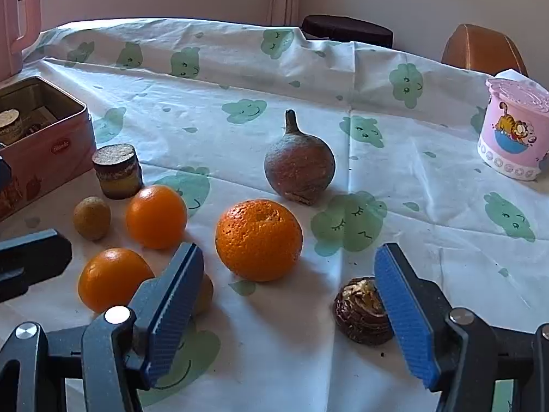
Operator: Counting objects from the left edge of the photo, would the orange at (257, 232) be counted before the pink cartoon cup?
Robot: yes
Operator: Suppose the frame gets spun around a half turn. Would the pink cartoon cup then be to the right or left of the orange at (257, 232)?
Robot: left
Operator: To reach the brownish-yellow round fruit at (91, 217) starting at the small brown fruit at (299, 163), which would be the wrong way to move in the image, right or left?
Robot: right
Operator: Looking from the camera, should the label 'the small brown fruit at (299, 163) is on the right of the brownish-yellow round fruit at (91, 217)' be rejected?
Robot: no
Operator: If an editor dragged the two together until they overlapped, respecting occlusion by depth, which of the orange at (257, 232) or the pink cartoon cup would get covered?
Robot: the pink cartoon cup
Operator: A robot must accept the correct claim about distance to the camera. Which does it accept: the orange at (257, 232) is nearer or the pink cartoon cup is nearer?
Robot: the orange is nearer
